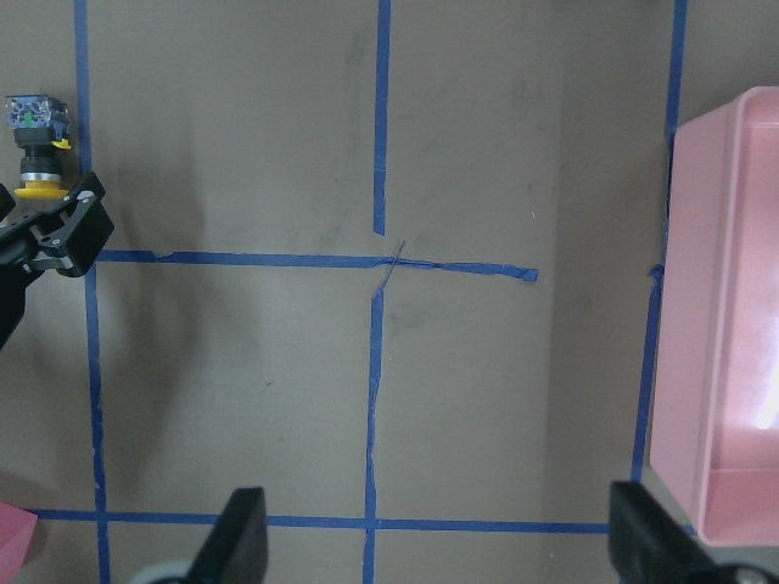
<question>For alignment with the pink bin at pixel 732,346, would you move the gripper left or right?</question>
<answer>Right.</answer>
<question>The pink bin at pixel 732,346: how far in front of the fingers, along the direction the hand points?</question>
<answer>32.6 centimeters.</answer>
